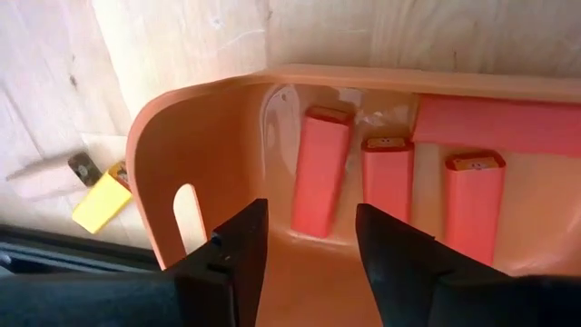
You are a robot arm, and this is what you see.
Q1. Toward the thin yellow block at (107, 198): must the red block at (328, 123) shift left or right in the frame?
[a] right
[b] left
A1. b

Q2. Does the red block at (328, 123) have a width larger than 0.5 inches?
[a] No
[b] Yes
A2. b

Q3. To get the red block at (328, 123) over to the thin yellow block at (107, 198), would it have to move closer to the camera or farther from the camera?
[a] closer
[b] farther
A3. b

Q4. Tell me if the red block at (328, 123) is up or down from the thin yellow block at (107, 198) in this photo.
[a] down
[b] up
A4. b

